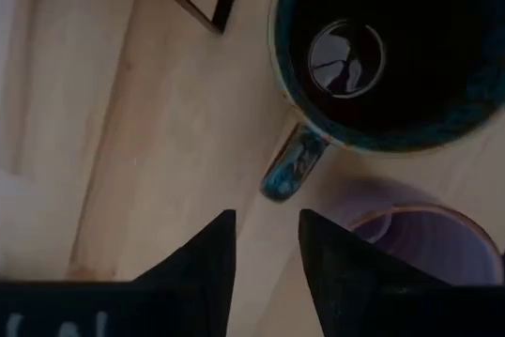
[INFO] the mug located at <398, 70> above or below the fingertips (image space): above
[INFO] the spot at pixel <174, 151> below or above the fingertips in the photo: above
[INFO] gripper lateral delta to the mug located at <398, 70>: 9.3cm to the right
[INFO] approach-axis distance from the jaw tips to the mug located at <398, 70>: 11.7cm
